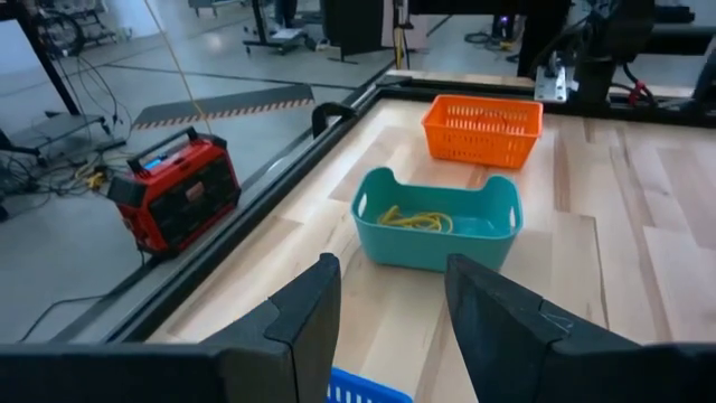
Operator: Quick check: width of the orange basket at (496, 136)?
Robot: 0.145 m
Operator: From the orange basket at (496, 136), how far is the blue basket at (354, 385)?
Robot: 0.364 m
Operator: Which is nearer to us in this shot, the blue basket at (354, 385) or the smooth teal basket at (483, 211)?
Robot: the blue basket
